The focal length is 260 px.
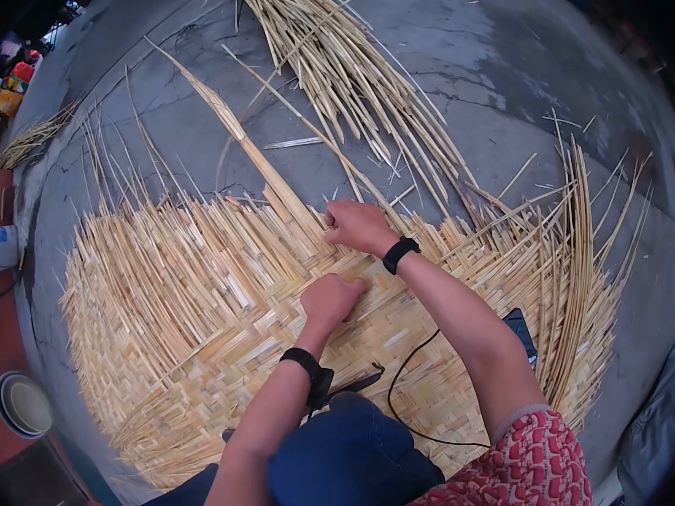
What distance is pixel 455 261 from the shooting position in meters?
0.462

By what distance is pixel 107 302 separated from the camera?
1.821ft

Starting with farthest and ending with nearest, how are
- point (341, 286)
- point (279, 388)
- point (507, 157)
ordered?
point (507, 157), point (341, 286), point (279, 388)

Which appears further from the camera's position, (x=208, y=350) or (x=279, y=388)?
(x=208, y=350)

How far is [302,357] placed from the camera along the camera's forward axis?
327 millimetres

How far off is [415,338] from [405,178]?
0.320m

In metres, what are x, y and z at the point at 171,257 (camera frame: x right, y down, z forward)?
(-0.383, 0.007, 0.512)

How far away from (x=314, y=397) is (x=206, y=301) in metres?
0.321

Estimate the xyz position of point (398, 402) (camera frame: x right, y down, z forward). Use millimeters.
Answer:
(138, 327, 492)

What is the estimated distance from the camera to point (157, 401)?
1.759 ft

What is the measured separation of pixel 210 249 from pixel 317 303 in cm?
26.7

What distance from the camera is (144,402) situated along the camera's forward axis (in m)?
0.544

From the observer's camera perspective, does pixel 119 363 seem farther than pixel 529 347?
Yes

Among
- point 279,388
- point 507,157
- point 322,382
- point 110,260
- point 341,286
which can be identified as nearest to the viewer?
point 279,388

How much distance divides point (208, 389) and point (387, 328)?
45.6 cm

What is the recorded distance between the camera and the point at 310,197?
19.90 inches

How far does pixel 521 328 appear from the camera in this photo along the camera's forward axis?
0.455 m

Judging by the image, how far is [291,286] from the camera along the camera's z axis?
1.621ft

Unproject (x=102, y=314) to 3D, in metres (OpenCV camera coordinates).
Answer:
(-0.746, 0.183, 0.553)

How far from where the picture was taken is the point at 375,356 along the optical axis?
492 mm

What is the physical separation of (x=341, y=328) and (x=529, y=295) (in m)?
0.433

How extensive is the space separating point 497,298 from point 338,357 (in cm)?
35.7

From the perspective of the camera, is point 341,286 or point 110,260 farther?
point 110,260
